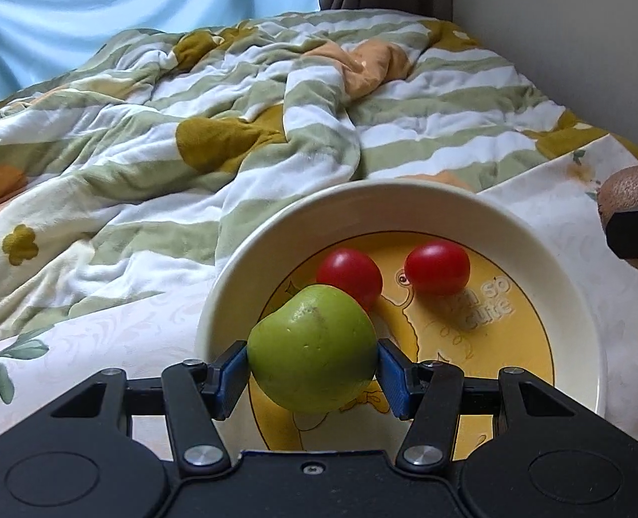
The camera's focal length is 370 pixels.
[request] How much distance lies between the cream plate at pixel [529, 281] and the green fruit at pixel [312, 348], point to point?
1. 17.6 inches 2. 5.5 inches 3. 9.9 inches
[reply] 2.
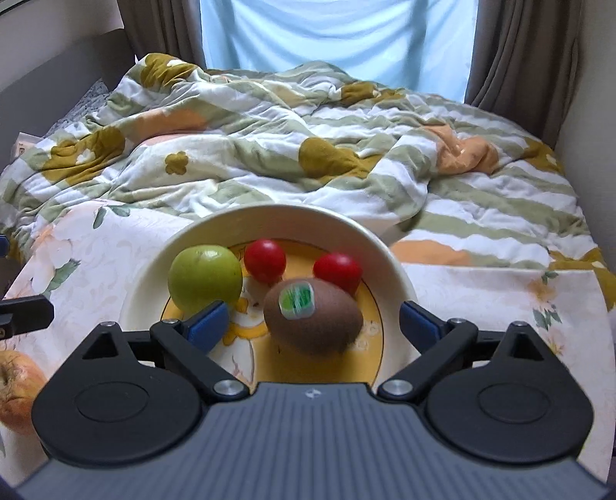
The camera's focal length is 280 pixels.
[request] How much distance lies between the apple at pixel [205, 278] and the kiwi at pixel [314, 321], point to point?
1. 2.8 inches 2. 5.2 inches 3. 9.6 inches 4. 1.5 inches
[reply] 1.
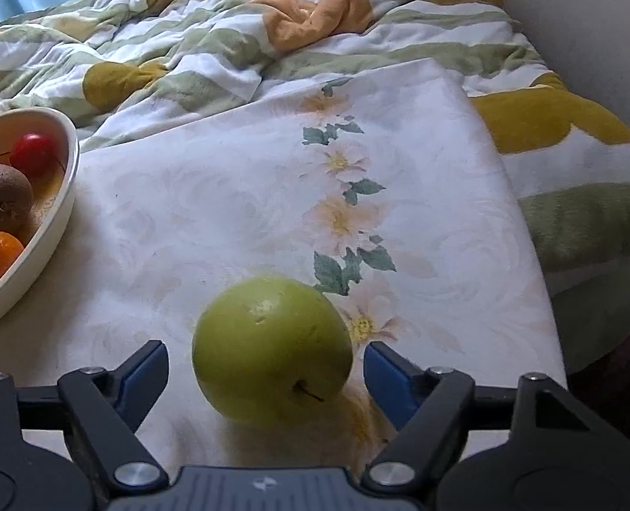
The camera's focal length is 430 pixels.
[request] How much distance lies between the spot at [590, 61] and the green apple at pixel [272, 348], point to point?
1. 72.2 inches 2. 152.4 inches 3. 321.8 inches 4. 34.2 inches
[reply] 4.
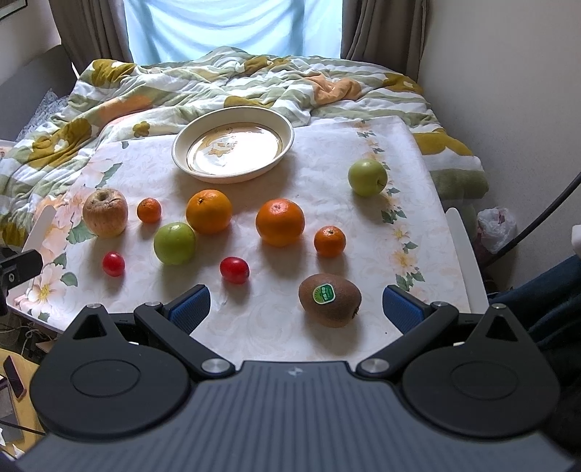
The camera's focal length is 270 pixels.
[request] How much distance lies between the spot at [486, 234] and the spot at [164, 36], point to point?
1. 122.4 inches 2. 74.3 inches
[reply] 2.
